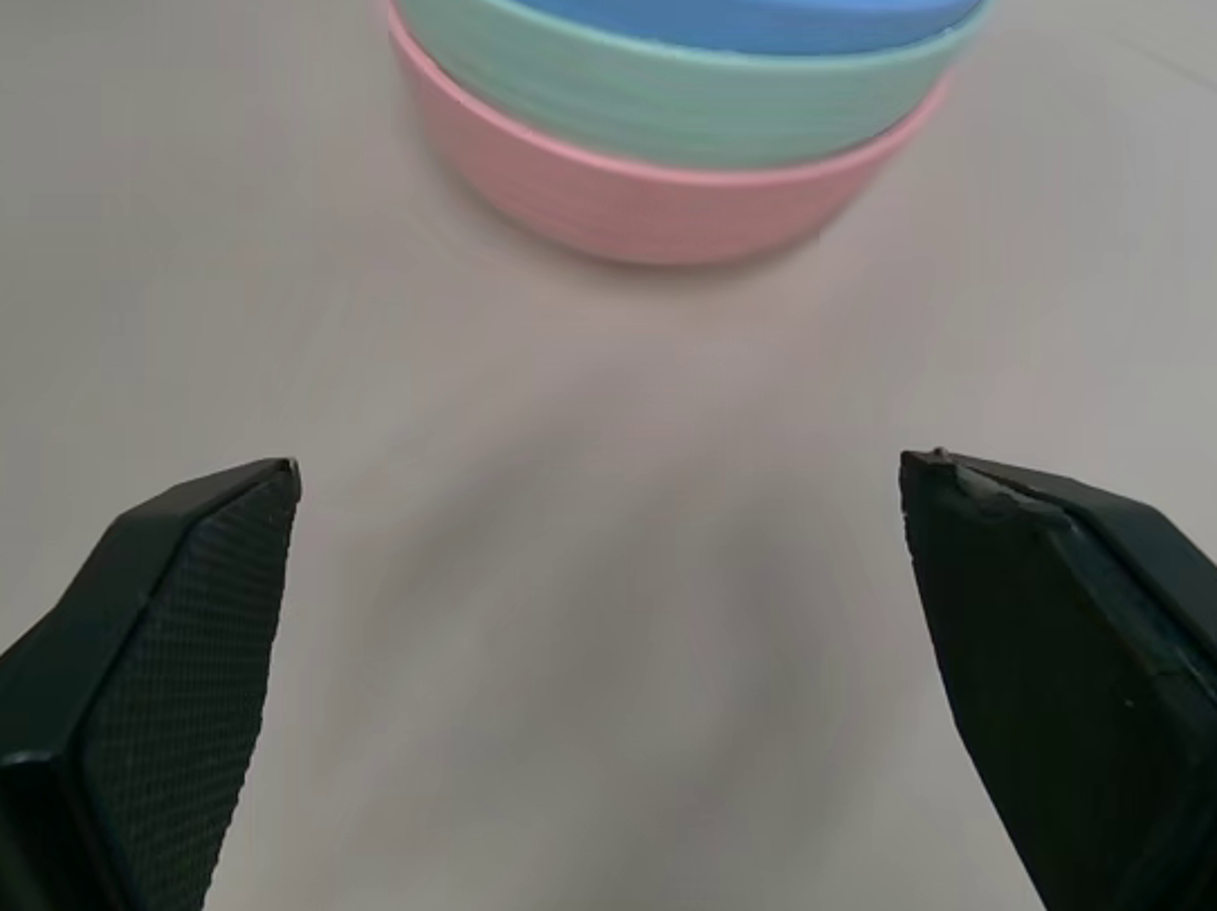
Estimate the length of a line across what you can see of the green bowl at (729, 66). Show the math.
Physical size ≈ 12.0 cm
Edges: (396, 0), (918, 104)
Size in the image = √((918 − 396)² + (104 − 0)²) = 532 px
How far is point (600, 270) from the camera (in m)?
0.236
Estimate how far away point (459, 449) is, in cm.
20.8
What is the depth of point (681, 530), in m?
0.200
